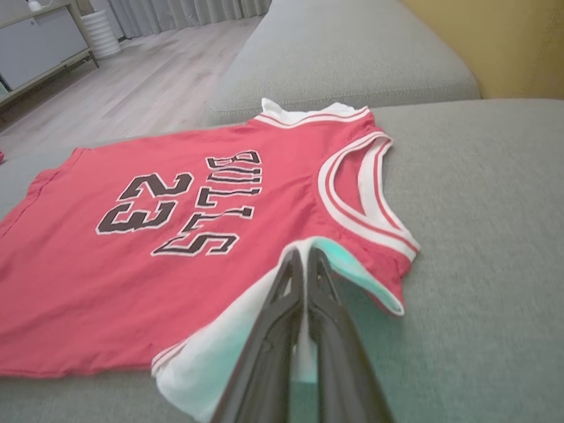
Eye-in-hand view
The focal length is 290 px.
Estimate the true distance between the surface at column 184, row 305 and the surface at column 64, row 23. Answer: approx. 3.05 metres
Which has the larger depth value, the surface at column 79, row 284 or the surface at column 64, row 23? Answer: the surface at column 64, row 23
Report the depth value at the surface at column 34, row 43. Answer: approx. 2.08 metres
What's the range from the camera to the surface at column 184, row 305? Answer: approx. 0.20 metres
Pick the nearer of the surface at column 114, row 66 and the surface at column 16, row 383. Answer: the surface at column 16, row 383
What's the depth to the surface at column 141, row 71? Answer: approx. 2.30 metres
